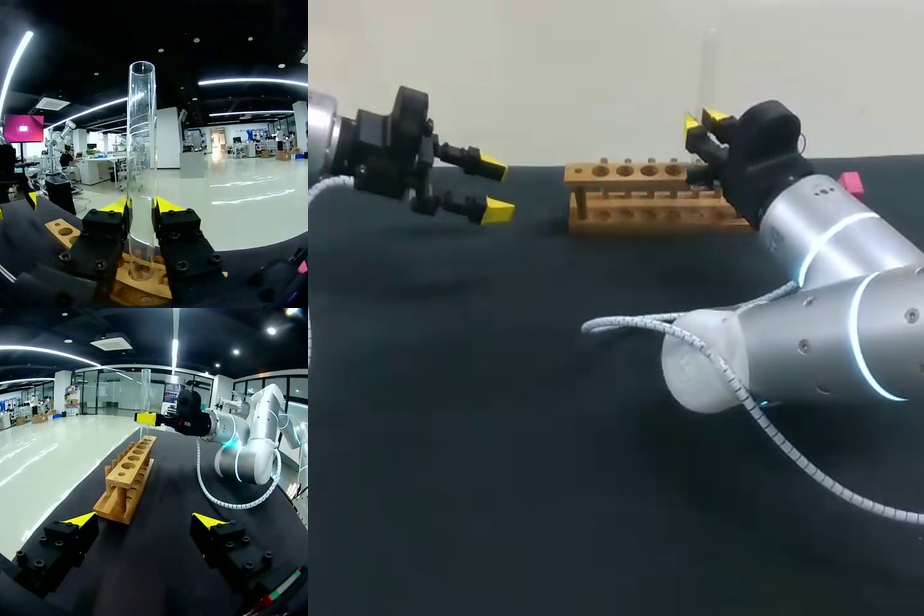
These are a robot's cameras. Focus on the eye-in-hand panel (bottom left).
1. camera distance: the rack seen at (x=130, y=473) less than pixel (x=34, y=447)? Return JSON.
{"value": true}
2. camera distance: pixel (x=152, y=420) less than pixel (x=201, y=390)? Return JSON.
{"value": true}
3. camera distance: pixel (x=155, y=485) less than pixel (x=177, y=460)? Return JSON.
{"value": true}
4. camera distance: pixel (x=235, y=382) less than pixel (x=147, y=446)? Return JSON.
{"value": false}
